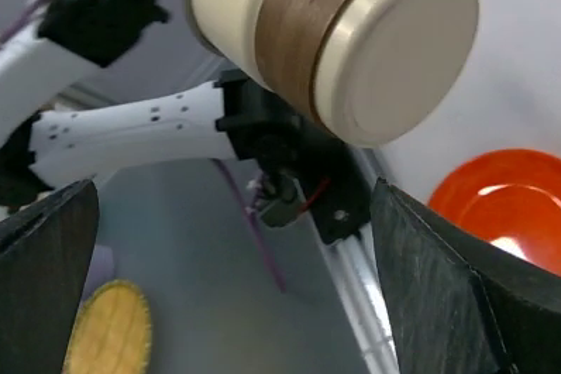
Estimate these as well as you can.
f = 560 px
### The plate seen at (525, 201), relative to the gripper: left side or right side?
right

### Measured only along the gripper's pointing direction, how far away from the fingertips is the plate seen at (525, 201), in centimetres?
15.5

